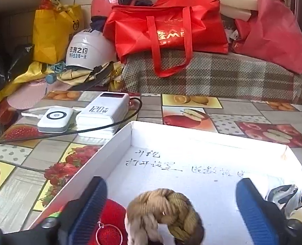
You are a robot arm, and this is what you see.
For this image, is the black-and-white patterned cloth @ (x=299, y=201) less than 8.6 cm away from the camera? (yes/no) no
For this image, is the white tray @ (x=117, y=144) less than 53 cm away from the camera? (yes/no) yes
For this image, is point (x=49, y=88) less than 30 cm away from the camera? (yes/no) no
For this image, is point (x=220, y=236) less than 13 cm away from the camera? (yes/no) no
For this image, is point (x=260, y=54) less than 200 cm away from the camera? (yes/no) yes
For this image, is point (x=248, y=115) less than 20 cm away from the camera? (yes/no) no
